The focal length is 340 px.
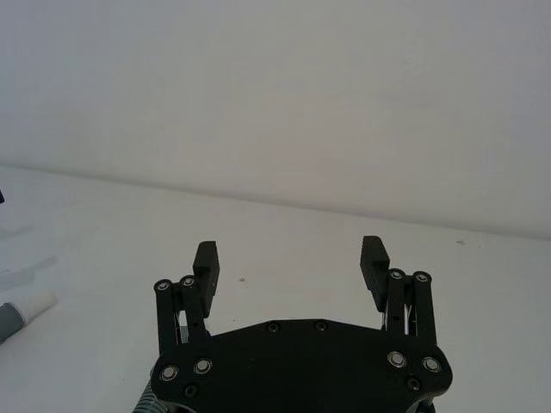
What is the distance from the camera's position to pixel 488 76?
0.364m

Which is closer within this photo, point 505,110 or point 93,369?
point 93,369

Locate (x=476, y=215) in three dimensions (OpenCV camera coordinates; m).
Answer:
(0.267, 0.012, 0.451)

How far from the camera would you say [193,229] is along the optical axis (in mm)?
426

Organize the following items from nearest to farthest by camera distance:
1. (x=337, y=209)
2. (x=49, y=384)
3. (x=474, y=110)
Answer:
(x=49, y=384) < (x=474, y=110) < (x=337, y=209)

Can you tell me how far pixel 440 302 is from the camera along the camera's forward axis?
0.338 meters

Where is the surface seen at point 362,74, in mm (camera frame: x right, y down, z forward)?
(97, -152, 387)

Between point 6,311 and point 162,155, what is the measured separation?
0.279 metres

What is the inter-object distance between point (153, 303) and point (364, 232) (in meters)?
0.263

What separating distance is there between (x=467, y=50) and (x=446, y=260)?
9.17 inches

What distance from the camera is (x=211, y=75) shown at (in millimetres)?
422

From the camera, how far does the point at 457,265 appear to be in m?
0.388

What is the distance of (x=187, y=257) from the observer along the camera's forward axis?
1.244 feet

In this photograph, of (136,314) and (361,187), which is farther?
(361,187)

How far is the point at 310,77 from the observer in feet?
1.310

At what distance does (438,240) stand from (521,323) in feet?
0.425

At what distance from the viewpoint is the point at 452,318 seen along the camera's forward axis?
321 millimetres

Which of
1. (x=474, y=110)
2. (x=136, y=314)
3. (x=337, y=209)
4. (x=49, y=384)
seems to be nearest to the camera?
(x=49, y=384)

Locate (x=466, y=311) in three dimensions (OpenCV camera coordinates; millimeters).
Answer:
(187, 103, 331)

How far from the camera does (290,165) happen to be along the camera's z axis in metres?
0.464

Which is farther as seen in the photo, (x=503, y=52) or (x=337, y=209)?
(x=337, y=209)

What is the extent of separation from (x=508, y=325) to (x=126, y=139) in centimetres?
51.9

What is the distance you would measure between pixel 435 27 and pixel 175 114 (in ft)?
1.080
